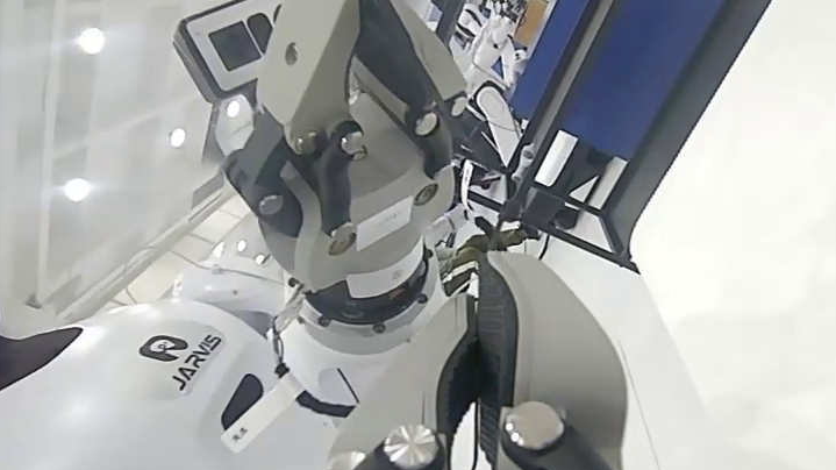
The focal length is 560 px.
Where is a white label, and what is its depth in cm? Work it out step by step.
Location: (374, 228)
Edges: (356, 239), (412, 208)
Span in pixels = √((412 − 356)² + (239 − 208)²) = 64 px
Real span ≈ 2.5 cm
Depth = focal length × real span ÷ span in pixels = 560 × 2.5 ÷ 64 = 21.9 cm
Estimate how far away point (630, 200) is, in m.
1.66
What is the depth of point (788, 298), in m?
0.49
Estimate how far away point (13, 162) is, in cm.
450.9
